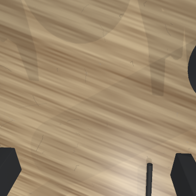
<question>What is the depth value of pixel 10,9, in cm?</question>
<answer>14.8cm</answer>
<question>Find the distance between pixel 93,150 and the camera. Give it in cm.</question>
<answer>15.8cm</answer>
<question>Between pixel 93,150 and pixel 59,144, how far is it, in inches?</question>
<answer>1.3in</answer>
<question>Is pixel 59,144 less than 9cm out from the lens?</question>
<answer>nope</answer>
